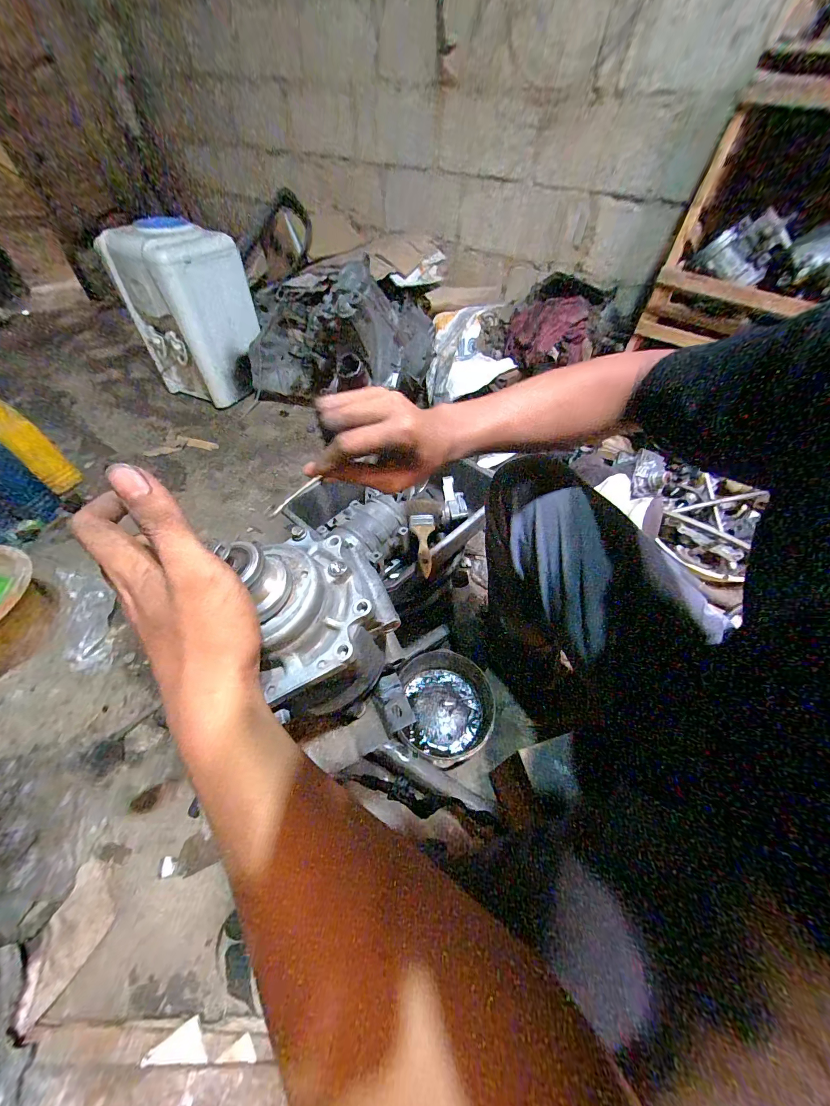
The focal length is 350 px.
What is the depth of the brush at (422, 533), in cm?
64.8
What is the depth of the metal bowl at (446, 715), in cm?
68.3
